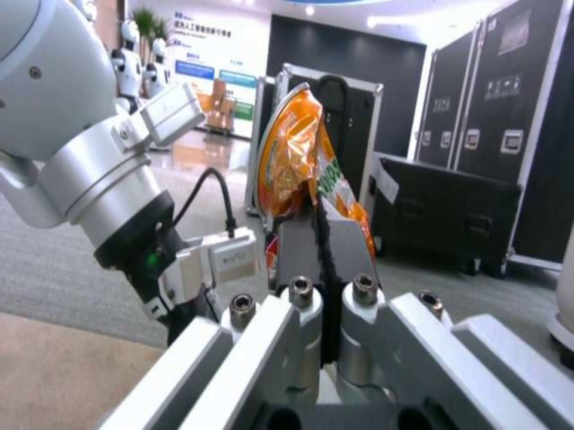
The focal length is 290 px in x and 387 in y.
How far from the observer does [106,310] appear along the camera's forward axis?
0.958 meters

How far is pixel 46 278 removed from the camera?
1.040 meters

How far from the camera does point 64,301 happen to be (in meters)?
0.961

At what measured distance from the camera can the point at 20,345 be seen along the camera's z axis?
2.520ft

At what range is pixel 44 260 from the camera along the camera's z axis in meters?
1.133

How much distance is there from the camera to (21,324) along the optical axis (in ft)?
2.726

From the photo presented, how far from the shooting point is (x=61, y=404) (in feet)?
2.133
